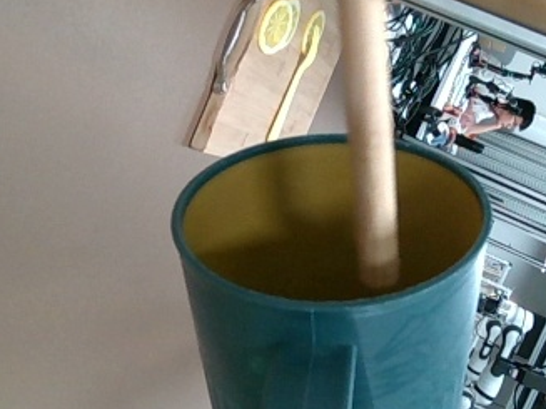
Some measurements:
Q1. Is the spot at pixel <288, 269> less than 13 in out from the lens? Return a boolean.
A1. True

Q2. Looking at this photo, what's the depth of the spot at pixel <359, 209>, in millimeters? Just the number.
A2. 157

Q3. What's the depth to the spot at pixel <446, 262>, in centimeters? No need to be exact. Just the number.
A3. 19

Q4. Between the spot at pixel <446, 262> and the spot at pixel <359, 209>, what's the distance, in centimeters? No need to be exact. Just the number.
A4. 5

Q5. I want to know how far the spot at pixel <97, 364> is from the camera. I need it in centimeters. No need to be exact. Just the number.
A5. 71

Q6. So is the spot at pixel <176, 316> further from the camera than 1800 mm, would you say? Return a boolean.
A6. False

